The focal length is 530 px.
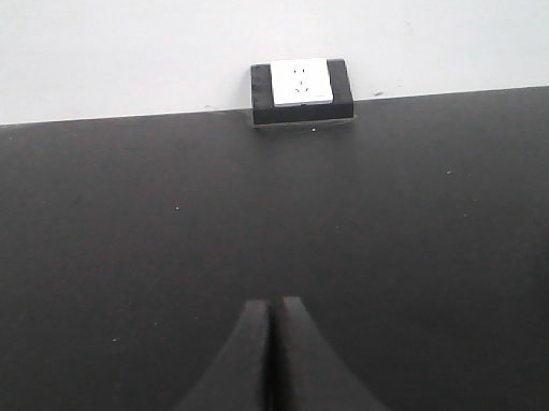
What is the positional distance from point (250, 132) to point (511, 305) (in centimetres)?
45.1

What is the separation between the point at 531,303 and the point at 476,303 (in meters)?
0.036

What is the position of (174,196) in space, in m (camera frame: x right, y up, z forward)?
(-0.106, 0.009, 0.559)

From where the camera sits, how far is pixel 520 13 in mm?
804

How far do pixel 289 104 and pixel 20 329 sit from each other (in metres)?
0.487

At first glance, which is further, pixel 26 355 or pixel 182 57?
pixel 182 57

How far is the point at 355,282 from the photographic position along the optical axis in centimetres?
40.3

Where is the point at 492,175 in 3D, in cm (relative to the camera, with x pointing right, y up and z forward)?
(23.0, 3.2, 56.2)

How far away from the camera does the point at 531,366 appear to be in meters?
0.319

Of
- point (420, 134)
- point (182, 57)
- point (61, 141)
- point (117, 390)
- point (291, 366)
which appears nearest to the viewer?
point (291, 366)

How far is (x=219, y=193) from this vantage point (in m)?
0.561

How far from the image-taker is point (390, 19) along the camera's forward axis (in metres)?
0.798

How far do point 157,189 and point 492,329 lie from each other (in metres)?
0.369

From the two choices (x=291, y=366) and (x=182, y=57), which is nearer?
(x=291, y=366)

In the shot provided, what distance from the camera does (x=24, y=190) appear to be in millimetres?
596

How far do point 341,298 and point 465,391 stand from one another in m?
0.109

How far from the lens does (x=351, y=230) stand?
476mm

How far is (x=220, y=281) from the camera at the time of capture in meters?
0.415

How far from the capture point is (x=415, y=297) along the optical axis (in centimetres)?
38.3

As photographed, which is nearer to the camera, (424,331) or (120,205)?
(424,331)

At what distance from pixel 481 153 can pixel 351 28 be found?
11.97 inches

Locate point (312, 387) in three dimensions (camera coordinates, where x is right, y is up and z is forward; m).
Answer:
(0.006, -0.027, 0.080)

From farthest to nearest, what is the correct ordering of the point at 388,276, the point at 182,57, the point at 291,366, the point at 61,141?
the point at 182,57 > the point at 61,141 > the point at 388,276 > the point at 291,366
